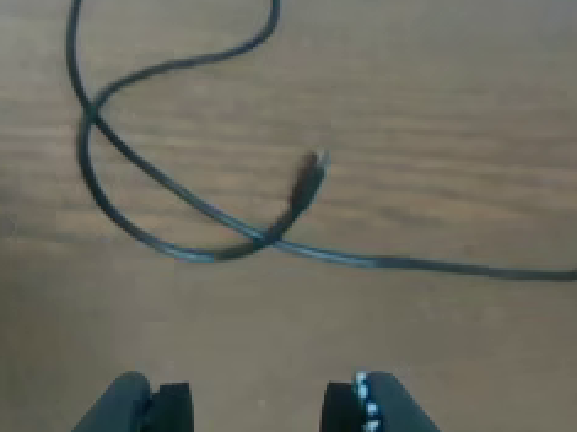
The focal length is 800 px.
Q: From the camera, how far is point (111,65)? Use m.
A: Around 0.436 m.
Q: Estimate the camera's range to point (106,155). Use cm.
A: Maybe 40.6 cm.
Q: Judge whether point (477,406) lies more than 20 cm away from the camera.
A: yes
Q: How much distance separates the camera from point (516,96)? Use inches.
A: That's 21.3 in.
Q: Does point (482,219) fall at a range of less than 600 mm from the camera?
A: yes
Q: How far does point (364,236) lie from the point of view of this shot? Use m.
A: Roughly 0.436 m from the viewpoint.
